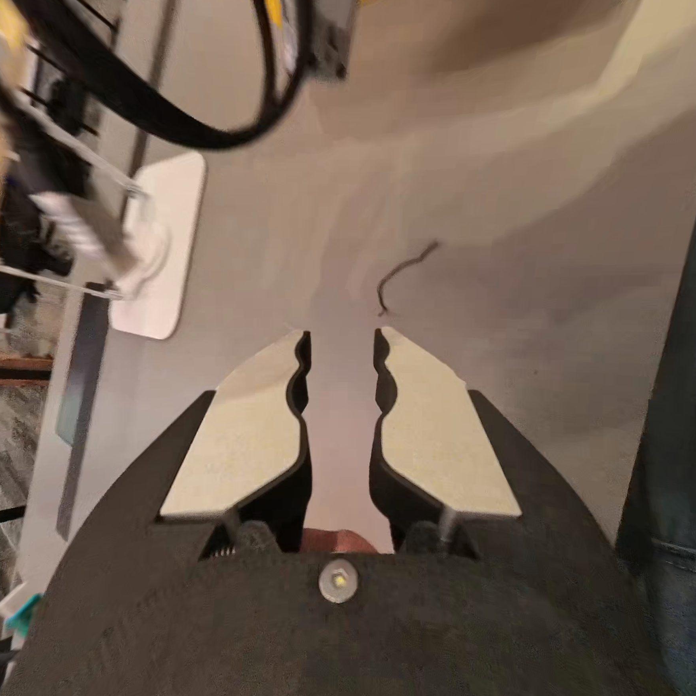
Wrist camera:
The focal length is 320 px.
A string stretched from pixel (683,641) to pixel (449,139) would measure 31.1 centimetres.
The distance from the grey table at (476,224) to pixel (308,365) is 15.5 centimetres.
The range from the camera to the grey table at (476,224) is 20.9 centimetres.
